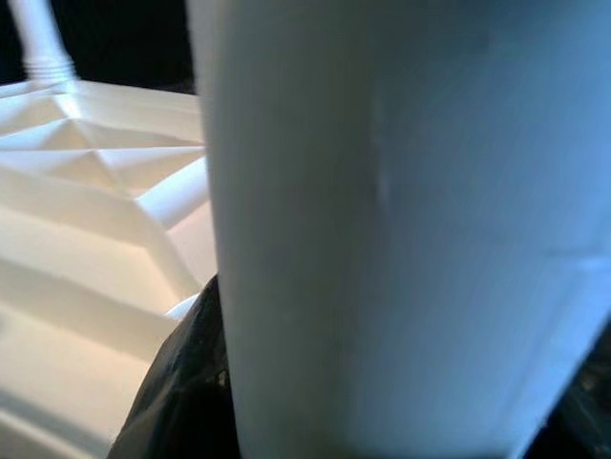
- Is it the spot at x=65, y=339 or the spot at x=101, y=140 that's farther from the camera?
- the spot at x=101, y=140
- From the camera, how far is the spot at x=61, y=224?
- 9.3 in
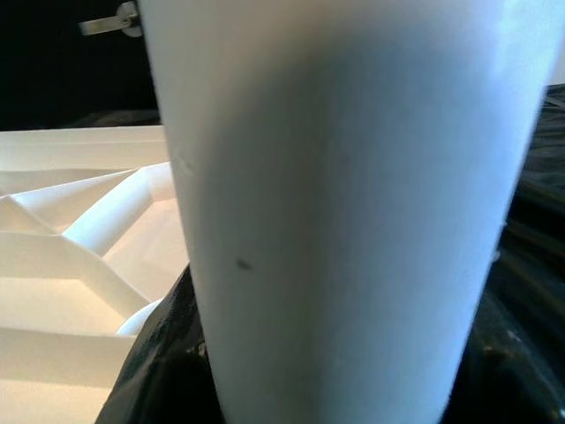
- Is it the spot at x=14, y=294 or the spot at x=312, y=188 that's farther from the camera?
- the spot at x=14, y=294
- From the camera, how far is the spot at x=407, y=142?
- 1.8 in
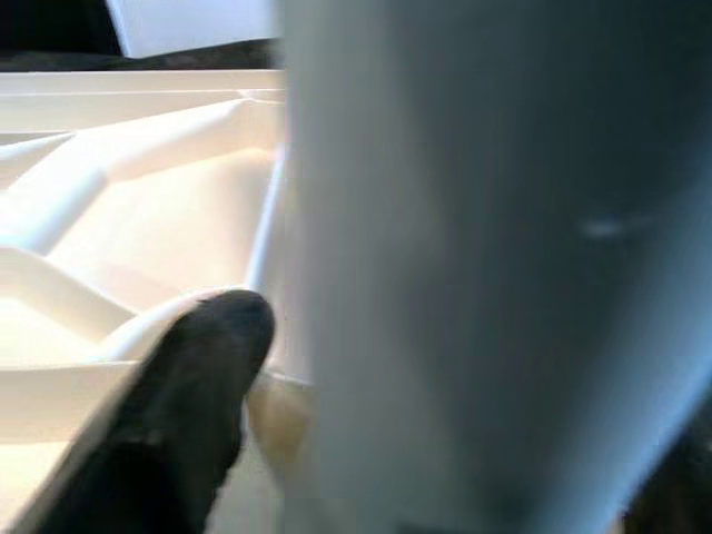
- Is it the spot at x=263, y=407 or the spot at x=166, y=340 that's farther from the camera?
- the spot at x=263, y=407
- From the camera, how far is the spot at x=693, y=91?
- 4.2 in
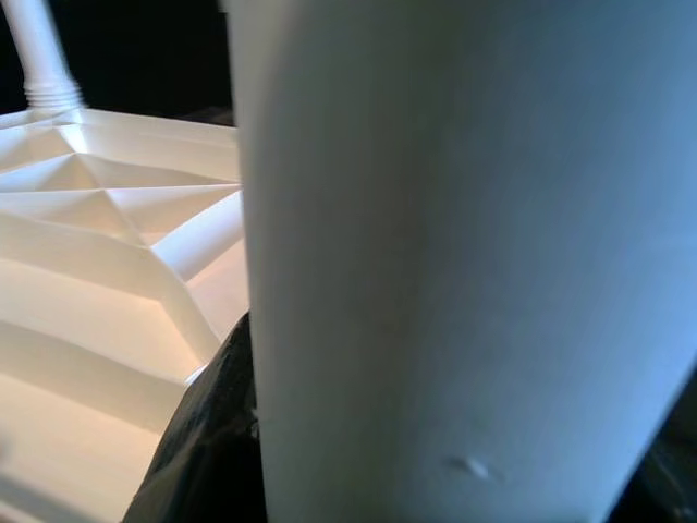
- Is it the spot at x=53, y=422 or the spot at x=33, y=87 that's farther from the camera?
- the spot at x=33, y=87
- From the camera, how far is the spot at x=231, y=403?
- 2.6 in
